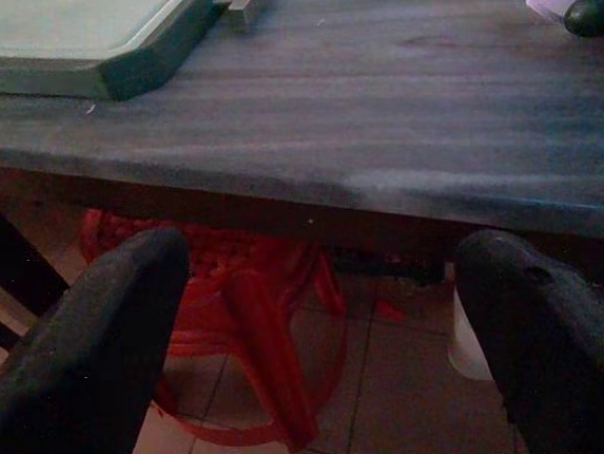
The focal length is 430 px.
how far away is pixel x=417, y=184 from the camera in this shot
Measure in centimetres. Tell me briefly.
About 16.6 cm.
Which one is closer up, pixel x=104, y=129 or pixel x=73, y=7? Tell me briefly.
I'd say pixel x=104, y=129.
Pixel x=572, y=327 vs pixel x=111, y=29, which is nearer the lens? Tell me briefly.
Pixel x=572, y=327 is closer to the camera.
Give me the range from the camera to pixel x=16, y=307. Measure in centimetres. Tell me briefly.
Depth: 53.8 cm.
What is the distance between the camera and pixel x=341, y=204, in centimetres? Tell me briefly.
Approximately 18.1 cm.
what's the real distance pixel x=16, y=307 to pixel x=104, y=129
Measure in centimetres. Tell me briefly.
~44.6 cm
